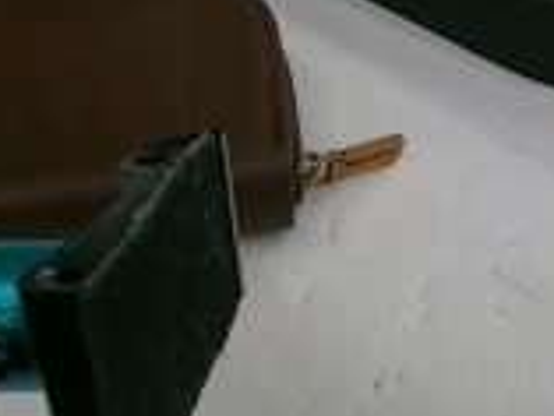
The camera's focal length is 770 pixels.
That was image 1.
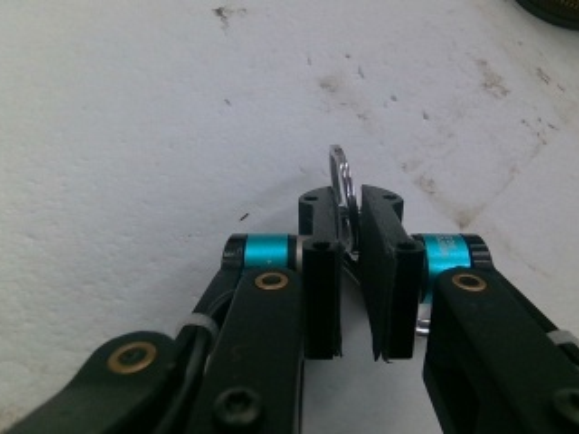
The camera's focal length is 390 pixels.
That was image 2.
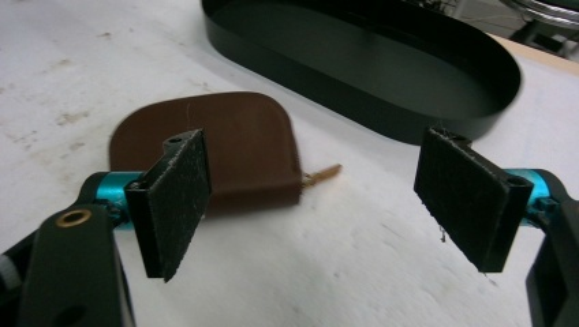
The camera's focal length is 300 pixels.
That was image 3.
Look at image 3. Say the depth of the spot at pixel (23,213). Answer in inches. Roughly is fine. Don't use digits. Seven inches.
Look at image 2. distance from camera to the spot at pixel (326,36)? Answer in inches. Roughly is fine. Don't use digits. Six inches.
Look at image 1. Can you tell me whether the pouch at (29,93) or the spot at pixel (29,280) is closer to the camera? The spot at pixel (29,280).
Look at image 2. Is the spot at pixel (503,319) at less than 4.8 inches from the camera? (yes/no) Yes.
